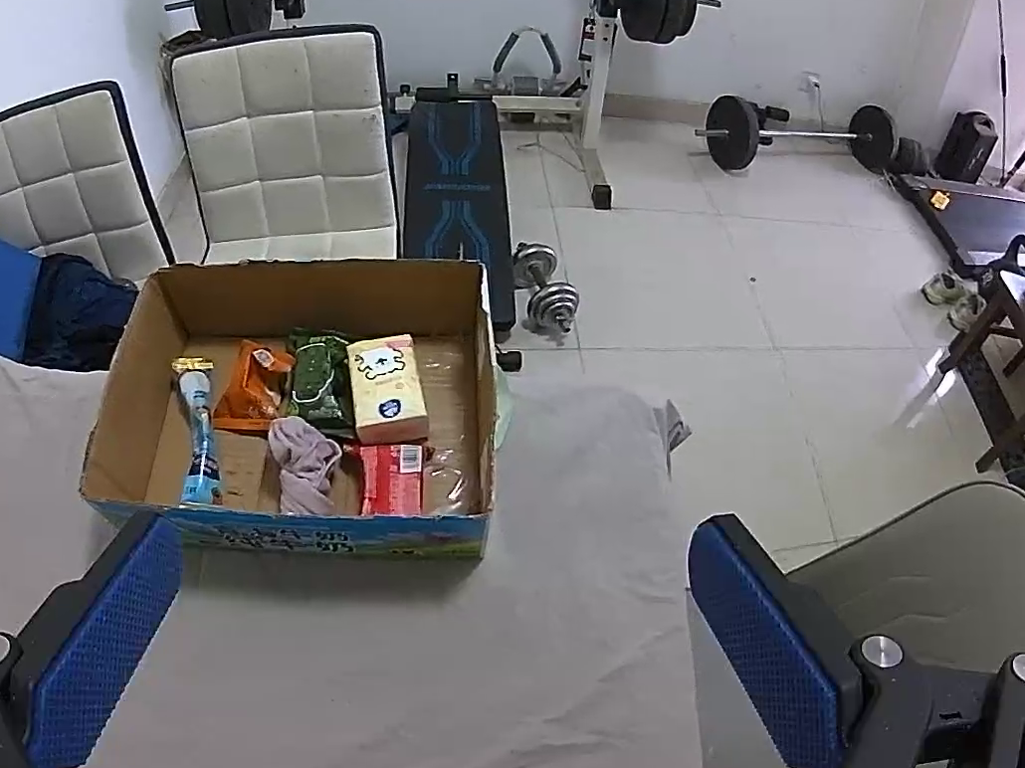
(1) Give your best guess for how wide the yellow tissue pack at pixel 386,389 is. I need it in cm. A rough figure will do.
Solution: 6 cm.
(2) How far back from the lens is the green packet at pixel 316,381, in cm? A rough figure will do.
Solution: 56 cm.
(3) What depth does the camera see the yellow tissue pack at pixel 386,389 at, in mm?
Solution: 542 mm.
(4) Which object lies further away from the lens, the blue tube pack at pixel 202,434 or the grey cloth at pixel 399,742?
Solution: The blue tube pack.
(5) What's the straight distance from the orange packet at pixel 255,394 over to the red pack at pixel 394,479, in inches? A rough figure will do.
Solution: 6 in.
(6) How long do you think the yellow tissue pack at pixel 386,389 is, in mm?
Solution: 99 mm.
